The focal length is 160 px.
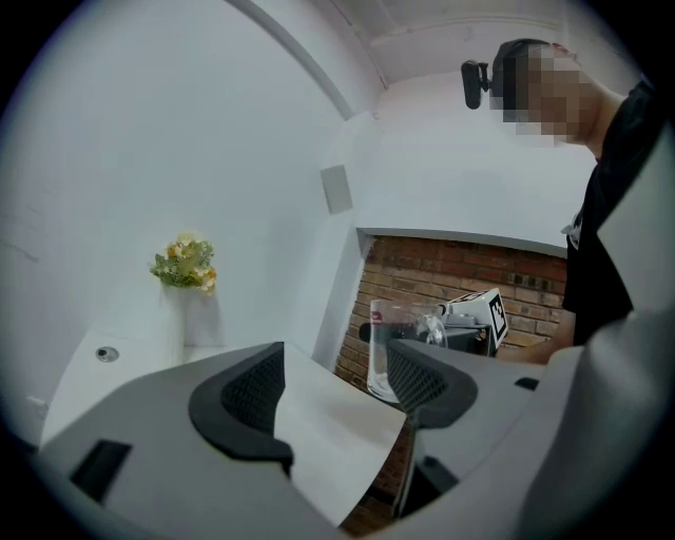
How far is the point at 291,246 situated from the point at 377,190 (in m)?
0.52

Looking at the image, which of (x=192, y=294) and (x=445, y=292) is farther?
(x=445, y=292)

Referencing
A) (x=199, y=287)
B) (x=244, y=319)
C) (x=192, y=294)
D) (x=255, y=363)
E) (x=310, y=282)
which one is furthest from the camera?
(x=310, y=282)

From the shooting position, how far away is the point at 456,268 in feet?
2.01

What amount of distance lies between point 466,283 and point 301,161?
2.994ft

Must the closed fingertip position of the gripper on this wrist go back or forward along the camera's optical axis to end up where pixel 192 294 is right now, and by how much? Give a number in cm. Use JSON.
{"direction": "forward", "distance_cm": 28.2}

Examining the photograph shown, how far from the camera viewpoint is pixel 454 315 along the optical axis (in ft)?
0.60

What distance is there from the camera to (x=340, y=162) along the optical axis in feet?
2.16

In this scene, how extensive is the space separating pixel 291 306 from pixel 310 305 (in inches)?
3.54

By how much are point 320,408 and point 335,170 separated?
36.18 inches

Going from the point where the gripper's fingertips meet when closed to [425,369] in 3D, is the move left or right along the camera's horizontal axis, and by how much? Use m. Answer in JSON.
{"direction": "right", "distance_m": 0.030}

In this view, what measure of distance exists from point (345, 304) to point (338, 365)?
0.35 metres

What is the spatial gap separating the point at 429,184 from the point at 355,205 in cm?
36.5

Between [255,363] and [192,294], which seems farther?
[192,294]

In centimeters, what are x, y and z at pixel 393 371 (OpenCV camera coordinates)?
(3.3, 5.9, 8.0)

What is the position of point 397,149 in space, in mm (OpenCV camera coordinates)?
(349, -702, 771)

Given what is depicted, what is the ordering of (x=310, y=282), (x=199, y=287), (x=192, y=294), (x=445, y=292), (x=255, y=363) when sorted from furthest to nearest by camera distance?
(x=310, y=282), (x=445, y=292), (x=192, y=294), (x=199, y=287), (x=255, y=363)

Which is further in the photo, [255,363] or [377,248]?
[377,248]

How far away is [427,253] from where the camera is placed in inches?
27.65

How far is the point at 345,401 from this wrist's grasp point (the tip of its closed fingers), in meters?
0.48

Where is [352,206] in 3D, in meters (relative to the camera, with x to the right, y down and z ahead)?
(0.076, -0.308, 0.748)

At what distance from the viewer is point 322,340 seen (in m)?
0.71

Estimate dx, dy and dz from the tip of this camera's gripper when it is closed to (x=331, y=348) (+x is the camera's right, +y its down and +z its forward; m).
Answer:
(-0.038, 0.363, 0.668)

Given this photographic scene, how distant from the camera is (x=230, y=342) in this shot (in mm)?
504

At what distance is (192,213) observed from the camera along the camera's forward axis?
14.31 inches

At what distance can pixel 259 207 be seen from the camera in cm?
54.1

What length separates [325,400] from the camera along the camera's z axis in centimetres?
40.7
